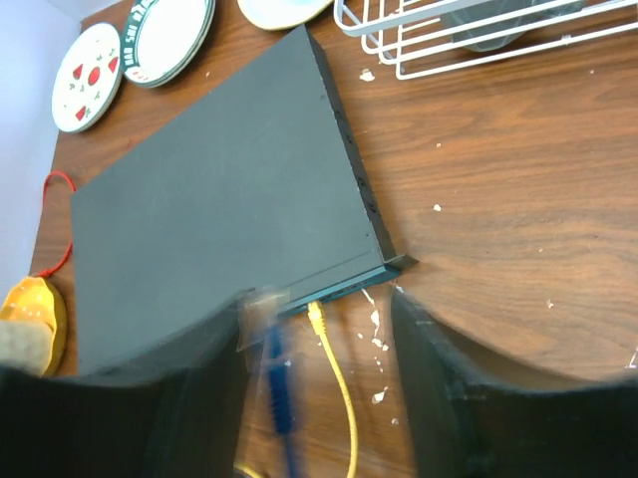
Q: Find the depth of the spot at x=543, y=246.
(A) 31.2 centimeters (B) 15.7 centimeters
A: (A) 31.2 centimeters
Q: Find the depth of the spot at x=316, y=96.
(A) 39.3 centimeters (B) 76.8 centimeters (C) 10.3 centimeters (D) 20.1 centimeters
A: (A) 39.3 centimeters
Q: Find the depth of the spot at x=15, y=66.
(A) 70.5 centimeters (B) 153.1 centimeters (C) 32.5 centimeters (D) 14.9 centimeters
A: (A) 70.5 centimeters
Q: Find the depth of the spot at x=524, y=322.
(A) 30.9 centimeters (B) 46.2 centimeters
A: (A) 30.9 centimeters
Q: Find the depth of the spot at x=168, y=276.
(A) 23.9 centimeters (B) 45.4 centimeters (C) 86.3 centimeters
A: (B) 45.4 centimeters
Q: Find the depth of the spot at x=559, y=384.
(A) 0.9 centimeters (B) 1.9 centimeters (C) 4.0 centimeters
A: (C) 4.0 centimeters
